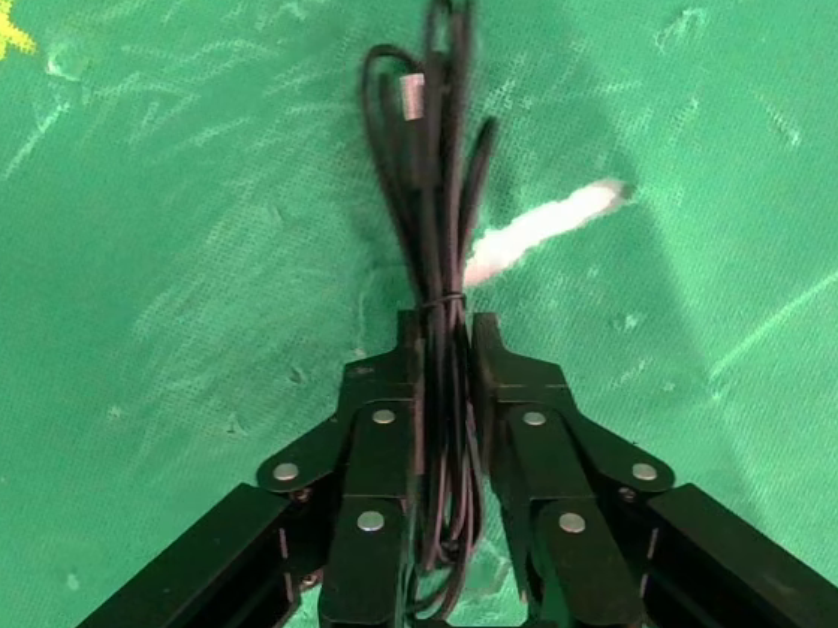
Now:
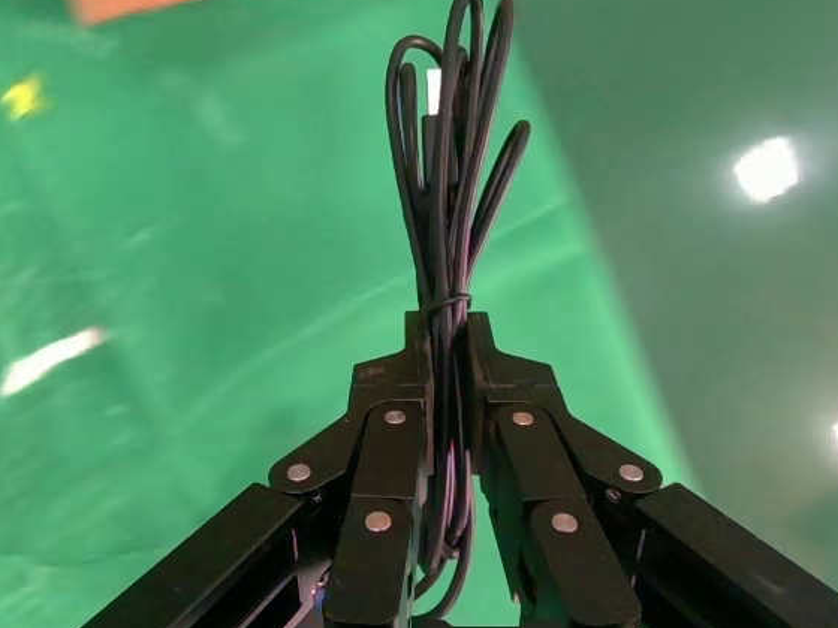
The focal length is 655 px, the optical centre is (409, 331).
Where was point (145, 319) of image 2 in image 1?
[688, 166]
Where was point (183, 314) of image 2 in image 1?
[747, 159]
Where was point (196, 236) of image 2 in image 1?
[774, 17]
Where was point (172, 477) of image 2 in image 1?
[718, 442]
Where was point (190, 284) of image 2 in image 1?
[761, 105]
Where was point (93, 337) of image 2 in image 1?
[605, 196]
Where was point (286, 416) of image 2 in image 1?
out of view
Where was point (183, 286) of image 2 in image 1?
[749, 108]
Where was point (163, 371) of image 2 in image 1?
[712, 259]
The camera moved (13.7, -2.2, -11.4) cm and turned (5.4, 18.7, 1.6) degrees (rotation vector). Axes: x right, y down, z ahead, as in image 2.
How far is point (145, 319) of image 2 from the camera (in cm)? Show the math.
Same point in image 1: (688, 166)
Lens distortion: small
With the camera's turn undone = (688, 166) rotated by (-5.4, -18.7, -1.6) degrees = (453, 237)
Parallax in x = 453 − 145 = 308 px
Pixels from centre = 453 − 409 = 44 px
Depth = (focal length × move right − pixels from centre × move ahead) ÷ parallax = (655 × 13.7 − 44 × (-11.4)) ÷ 308 = (8973.5 − (-501.6)) ÷ 308 = 9475.1 ÷ 308 = 30.8 cm
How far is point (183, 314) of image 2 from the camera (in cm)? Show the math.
Same point in image 1: (747, 159)
Lens distortion: small
With the camera's turn undone = (747, 159) rotated by (-5.4, -18.7, -1.6) degrees = (501, 232)
Parallax in x = 501 − 183 = 318 px
Pixels from centre = 501 − 409 = 92 px
Depth = (focal length × move right − pixels from centre × move ahead) ÷ parallax = (655 × 13.7 − 92 × (-11.4)) ÷ 318 = (8973.5 − (-1048.8)) ÷ 318 = 10022.3 ÷ 318 = 31.5 cm
